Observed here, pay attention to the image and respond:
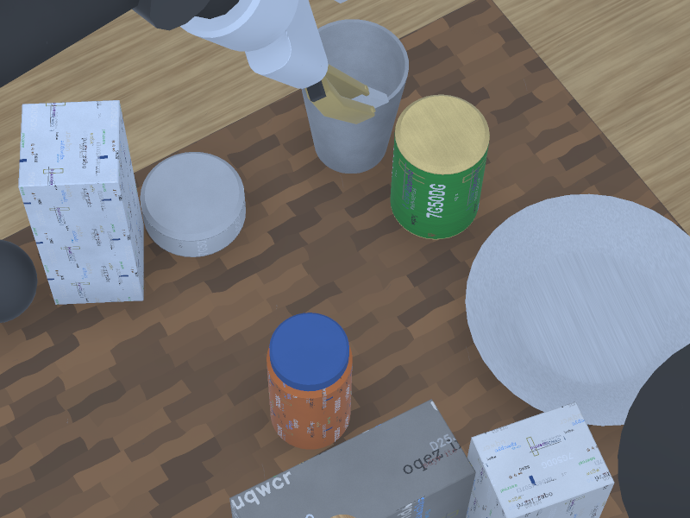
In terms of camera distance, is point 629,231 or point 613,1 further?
point 613,1

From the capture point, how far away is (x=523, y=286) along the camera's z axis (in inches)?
51.63

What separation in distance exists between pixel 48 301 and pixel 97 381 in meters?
0.083

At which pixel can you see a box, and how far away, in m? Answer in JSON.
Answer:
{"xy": [82, 200], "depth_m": 1.165}

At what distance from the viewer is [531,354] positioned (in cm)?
128.1

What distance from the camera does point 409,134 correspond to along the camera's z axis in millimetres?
1255

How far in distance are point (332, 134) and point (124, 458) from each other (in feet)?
1.007

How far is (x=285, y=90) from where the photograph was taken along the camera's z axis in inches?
85.77

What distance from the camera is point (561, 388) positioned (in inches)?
49.70

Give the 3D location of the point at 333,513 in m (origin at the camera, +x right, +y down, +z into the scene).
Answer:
(-0.008, 0.175, 1.113)

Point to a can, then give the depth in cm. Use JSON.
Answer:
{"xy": [193, 204], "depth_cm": 131.0}

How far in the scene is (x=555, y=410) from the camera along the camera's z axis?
44.29 inches

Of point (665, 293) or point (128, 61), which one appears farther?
point (128, 61)

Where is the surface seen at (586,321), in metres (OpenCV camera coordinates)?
(0.194, 0.050, 1.297)

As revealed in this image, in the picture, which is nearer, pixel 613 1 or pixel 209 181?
pixel 209 181

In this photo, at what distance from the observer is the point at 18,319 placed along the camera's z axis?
4.255 feet

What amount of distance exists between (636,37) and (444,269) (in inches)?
39.77

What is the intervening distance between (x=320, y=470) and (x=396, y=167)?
275 millimetres

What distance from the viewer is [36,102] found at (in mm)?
2164
